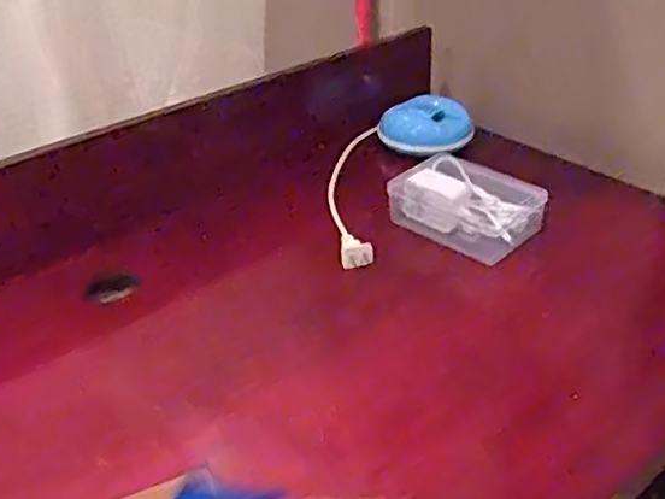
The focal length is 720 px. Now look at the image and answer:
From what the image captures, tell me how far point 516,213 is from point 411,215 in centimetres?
10.2

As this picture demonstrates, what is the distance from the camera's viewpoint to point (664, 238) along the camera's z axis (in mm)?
765

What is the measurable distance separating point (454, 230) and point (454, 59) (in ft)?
1.337

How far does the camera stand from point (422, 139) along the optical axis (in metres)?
0.852

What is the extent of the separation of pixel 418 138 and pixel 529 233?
21.5 centimetres

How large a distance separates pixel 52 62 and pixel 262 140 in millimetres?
232

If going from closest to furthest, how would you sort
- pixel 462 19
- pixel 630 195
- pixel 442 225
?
1. pixel 442 225
2. pixel 630 195
3. pixel 462 19

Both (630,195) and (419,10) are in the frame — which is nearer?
(630,195)

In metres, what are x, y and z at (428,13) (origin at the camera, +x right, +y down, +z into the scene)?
(0.133, -0.327, 0.998)

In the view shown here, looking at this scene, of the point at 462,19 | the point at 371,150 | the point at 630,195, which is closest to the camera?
the point at 630,195

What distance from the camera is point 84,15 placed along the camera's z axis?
74.7 cm

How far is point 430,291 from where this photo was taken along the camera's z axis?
0.707 metres

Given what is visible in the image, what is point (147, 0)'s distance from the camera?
766 millimetres

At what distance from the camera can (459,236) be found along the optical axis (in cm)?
68.3

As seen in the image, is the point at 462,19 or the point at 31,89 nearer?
the point at 31,89

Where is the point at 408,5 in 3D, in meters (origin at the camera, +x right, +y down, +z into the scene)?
(0.108, -0.345, 1.018)

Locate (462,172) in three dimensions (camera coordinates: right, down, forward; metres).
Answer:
(0.133, -0.078, 0.735)

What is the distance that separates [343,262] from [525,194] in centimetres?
19.3

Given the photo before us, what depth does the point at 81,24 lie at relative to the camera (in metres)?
0.749

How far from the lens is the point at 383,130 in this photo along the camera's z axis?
2.852ft

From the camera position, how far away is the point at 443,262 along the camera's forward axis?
69.2 centimetres

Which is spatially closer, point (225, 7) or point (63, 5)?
point (63, 5)

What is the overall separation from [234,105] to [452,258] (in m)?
0.257
